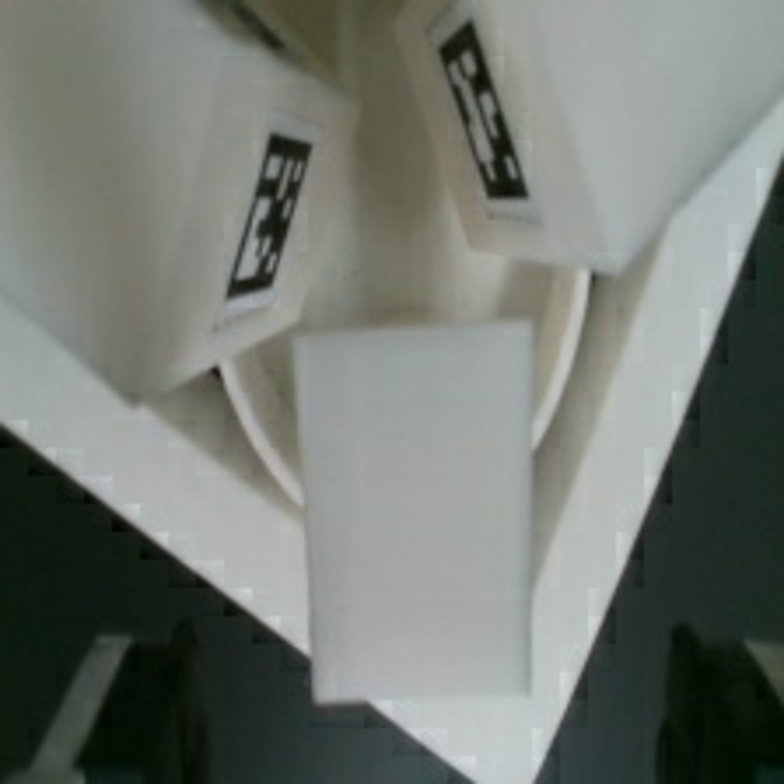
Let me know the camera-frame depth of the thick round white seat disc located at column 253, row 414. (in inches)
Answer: Estimated at 5.7 inches.
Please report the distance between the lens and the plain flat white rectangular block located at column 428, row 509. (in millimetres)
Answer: It's about 83 millimetres away.
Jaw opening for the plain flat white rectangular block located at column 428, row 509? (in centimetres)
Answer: 3.4 centimetres wide.
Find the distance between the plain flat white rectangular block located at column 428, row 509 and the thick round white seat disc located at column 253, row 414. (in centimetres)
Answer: The distance is about 7.4 centimetres.
